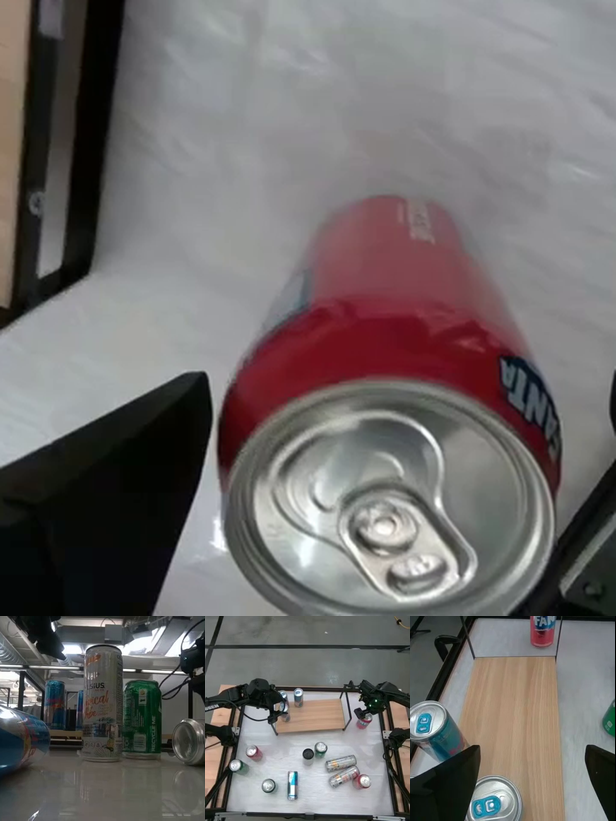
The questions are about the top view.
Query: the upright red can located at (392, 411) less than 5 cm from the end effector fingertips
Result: yes
